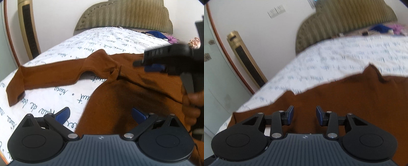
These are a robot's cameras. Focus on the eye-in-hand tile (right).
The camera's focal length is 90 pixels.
Which is the more distant of the surface at (275, 121) and the padded green headboard at pixel (344, 23)?
Answer:
padded green headboard at pixel (344, 23)
Would the surface at (337, 17) be more than 1200 millimetres from the camera in this shot? (yes/no)
Answer:
No
The surface at (348, 51): more than 800 millimetres from the lens or not? (yes/no)
Answer:
No
How much more remote from the camera is the surface at (252, 26) than the surface at (364, 106)? (in millimetres)
Answer:
591
